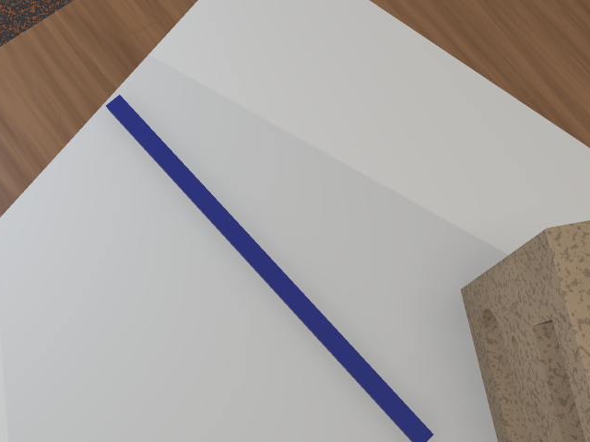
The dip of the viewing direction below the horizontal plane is 75 degrees.
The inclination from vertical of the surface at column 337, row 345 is 90 degrees.
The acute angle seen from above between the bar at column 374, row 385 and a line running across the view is 48 degrees.
